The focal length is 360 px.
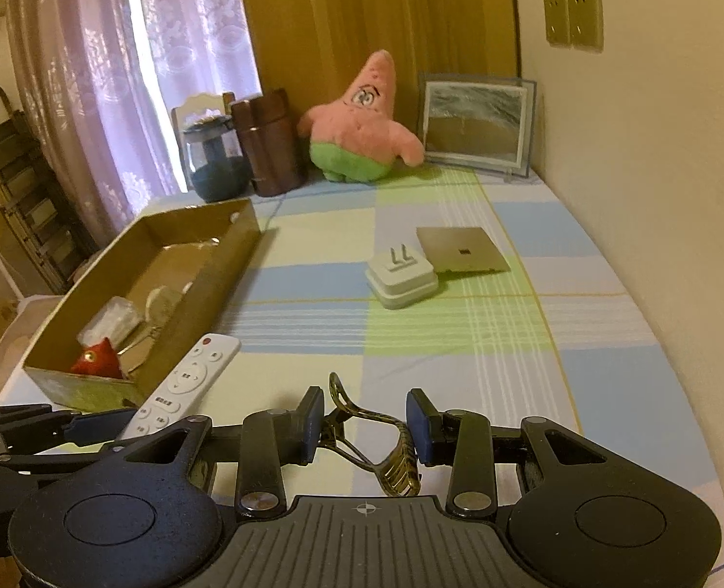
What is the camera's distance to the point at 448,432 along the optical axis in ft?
0.309

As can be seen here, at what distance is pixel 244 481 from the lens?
0.061 m

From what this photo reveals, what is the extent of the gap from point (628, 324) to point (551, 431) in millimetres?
302

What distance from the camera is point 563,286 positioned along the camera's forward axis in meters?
0.346

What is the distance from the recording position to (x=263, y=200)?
643 mm

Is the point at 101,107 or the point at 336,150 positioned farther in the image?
the point at 101,107

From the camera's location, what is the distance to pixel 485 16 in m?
0.492

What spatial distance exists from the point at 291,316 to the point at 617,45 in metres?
0.473

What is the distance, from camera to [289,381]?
1.003ft

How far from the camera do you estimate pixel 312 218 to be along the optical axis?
54.6 centimetres

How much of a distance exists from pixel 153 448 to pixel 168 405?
144 mm

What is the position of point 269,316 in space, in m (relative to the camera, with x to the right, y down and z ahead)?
(-0.100, 0.023, 0.380)

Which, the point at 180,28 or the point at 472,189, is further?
the point at 180,28

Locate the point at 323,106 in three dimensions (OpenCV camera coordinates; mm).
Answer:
(-70, -341, 596)

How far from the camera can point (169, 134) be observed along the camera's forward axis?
143.3cm

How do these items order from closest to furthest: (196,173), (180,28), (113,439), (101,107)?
(113,439)
(196,173)
(180,28)
(101,107)

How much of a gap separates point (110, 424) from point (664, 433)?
1.298 ft

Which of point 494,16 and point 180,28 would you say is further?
point 180,28

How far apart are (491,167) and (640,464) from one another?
0.520 meters

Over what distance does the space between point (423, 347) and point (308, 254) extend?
217 mm

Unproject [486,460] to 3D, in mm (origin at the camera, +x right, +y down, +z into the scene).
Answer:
(27, 35, 68)

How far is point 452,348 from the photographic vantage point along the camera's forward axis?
12.11 inches

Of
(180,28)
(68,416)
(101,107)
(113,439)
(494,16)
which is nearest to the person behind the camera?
(68,416)
